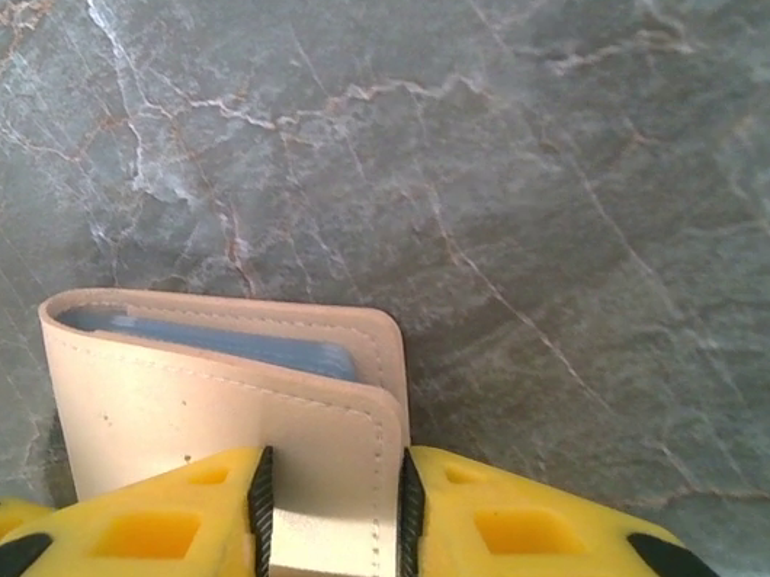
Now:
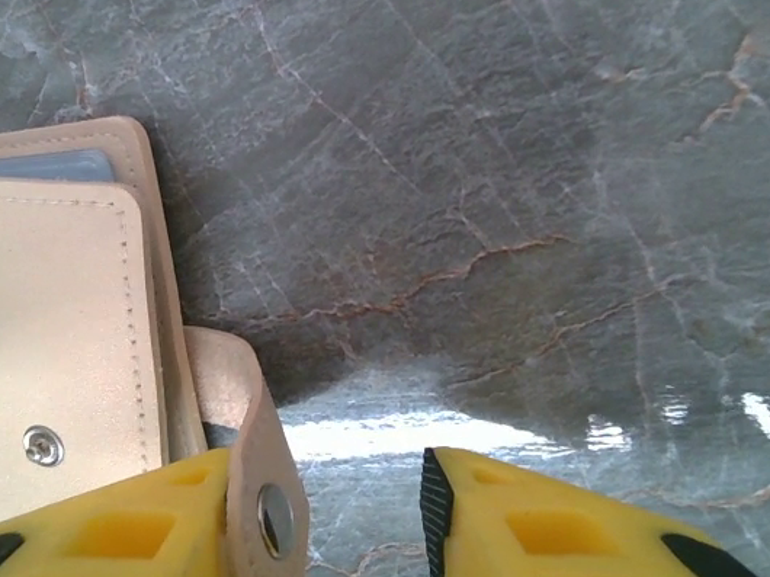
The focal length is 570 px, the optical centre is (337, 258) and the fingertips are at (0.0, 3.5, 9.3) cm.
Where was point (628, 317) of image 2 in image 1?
out of view
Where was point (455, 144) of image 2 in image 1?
[665, 370]
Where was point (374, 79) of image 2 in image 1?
[568, 284]
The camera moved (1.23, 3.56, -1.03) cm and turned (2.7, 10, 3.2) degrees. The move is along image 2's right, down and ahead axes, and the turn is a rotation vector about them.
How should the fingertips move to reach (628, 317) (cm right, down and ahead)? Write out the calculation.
In image 1: out of view, so can't triangulate
Depth by eye ~ 9.4 cm
Right of the camera = (x - centre x) * depth / focal length = (628 - 337) * 9.4 / 570 = 4.8 cm
Down from the camera = (y - centre y) * depth / focal length = (317 - 258) * 9.4 / 570 = 1.0 cm
From the fingertips = (right, down, depth) - fingertips = (4.8, 1.0, 9.4) - (0.0, 3.5, 9.3) = (4.8, -2.5, 0.1) cm
Would closing now pinch that exact spot? no
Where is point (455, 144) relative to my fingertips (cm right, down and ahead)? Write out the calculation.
In image 1: (665, 370)
Lens distortion: small
With the camera's turn undone = (665, 370) rotated by (-2.7, -10, -3.2) degrees = (552, 374)
Shift in y = 374 - 144 = 230 px
Pixels from centre = 374 - 258 = 116 px
Depth = (focal length * move down - pixels from centre * move ahead) / shift = (570 * 3.56 - 116 * (-1.03)) / 230 = (2029.2 - (-119.48)) / 230 = 2148.68 / 230 = 9.3 cm
Right of the camera = (x - centre x) * depth / focal length = (455 - 337) * 9.3 / 570 = 1.9 cm
Down from the camera = (y - centre y) * depth / focal length = (144 - 258) * 9.3 / 570 = -1.9 cm
From the fingertips = (right, down, depth) - fingertips = (1.9, -1.9, 9.3) - (0.0, 3.5, 9.3) = (1.9, -5.4, 0.0) cm
Would closing now pinch that exact spot? no
